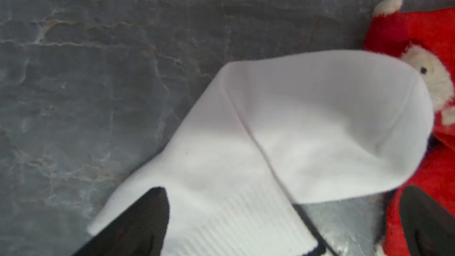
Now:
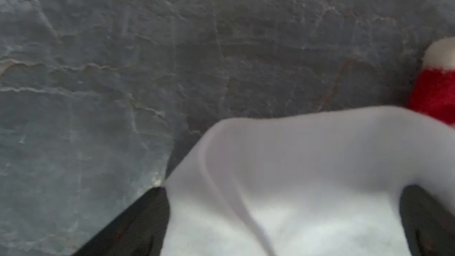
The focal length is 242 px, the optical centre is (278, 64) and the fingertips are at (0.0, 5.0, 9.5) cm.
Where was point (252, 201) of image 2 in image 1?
[253, 125]
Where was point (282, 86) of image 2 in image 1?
[272, 37]
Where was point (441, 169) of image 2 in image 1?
[396, 95]
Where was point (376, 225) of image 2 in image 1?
[348, 142]
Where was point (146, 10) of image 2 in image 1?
out of view
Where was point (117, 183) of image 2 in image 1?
[143, 119]
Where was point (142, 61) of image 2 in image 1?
[163, 20]
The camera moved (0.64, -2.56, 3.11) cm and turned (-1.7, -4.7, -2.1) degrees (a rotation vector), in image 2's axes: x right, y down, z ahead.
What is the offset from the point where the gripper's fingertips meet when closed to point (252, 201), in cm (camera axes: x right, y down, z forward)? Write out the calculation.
Same point in image 1: (253, 125)
Lens distortion: small
Corrected for the turn = (253, 125) rotated by (1.7, 4.7, 2.1) degrees = (271, 117)
Disparity in y = 117 - 201 = -84 px
Pixels from centre = 117 - 64 = 53 px
Depth = (focal length * move down - pixels from centre * move ahead) / disparity = (242 * (-2.56) - 53 * 3.11) / (-84) = (-619.52 - 164.83) / (-84) = -784.35 / (-84) = 9.3 cm
Right of the camera ≈ -1.0 cm
Down from the camera ≈ 5.0 cm
Offset = (right, down, depth) - fingertips = (-1.0, 5.0, 9.3) - (0.0, 5.0, 9.5) = (-1.0, 0.0, -0.2) cm
Between the fingers? yes
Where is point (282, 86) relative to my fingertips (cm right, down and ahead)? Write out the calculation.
Same point in image 1: (272, 37)
Lens distortion: small
Corrected for the turn = (272, 37) rotated by (1.7, 4.7, 2.1) degrees = (293, 30)
Disparity in y = 30 - 86 = -56 px
Pixels from centre = 30 - 64 = -34 px
Depth = (focal length * move down - pixels from centre * move ahead) / disparity = (242 * (-2.56) - (-34) * 3.11) / (-56) = (-619.52 - (-105.74)) / (-56) = -513.78 / (-56) = 9.2 cm
Right of the camera = (x - centre x) * depth / focal length = (282 - 278) * 9.2 / 242 = 0.2 cm
Down from the camera = (y - centre y) * depth / focal length = (86 - 64) * 9.2 / 242 = 0.8 cm
Offset = (right, down, depth) - fingertips = (0.2, 0.8, 9.2) - (0.0, 5.0, 9.5) = (0.2, -4.2, -0.3) cm
Between the fingers? no
